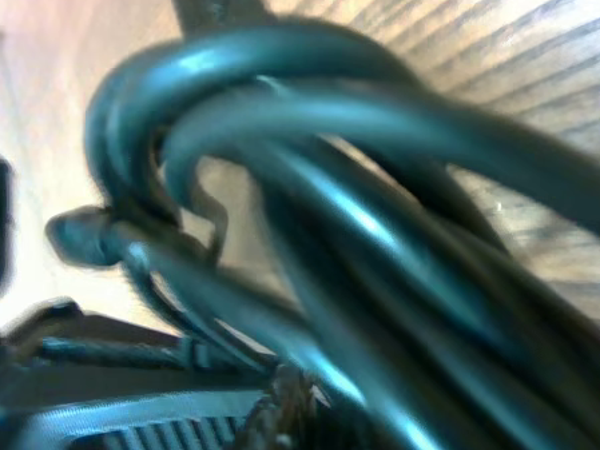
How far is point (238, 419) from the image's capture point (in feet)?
0.412

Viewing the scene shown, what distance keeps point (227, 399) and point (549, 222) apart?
98 millimetres

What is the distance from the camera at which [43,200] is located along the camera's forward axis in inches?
27.79

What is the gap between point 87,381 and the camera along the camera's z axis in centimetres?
11.7

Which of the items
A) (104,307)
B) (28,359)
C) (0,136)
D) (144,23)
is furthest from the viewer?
(0,136)

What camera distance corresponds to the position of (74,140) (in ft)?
1.591

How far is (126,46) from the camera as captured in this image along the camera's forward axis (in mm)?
314

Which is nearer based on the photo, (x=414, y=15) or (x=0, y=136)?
(x=414, y=15)

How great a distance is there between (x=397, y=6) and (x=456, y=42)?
2.5 cm

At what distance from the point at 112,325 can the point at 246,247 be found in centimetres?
8.8

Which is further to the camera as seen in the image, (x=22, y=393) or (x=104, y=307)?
(x=104, y=307)

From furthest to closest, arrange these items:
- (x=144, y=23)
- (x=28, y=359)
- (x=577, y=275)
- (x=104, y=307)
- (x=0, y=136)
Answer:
(x=0, y=136) > (x=104, y=307) > (x=144, y=23) > (x=28, y=359) > (x=577, y=275)

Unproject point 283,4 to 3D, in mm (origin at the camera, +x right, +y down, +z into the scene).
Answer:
(-6, -88, 174)

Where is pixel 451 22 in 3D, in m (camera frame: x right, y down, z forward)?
(0.043, -0.058, 0.118)

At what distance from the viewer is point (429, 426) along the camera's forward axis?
0.062m

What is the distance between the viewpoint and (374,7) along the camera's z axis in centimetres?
13.8

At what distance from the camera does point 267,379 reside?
0.404 ft

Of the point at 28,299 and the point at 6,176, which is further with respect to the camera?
the point at 28,299

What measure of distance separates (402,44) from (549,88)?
0.049m

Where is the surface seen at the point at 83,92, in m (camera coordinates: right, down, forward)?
(-0.201, -0.124, 0.421)

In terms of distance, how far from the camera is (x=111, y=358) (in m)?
0.134

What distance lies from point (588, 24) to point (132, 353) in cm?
14.9

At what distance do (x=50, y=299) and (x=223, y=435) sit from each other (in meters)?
0.733
